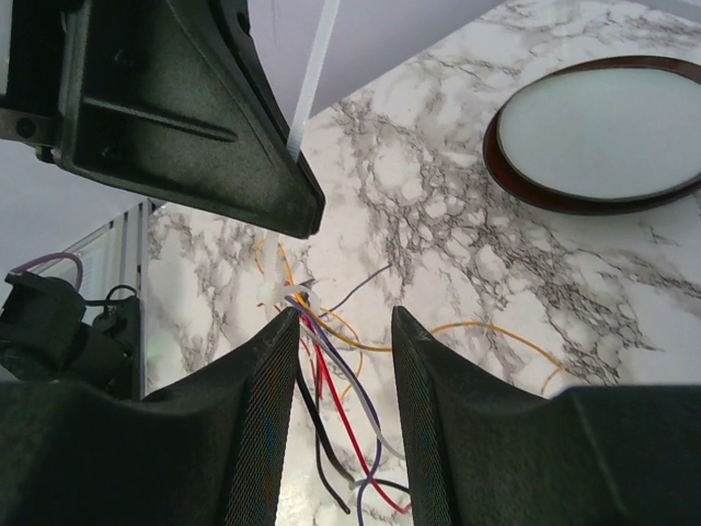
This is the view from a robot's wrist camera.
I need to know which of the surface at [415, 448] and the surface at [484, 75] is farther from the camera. the surface at [484, 75]
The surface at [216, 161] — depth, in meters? 0.129 m
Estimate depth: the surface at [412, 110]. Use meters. 0.553 m
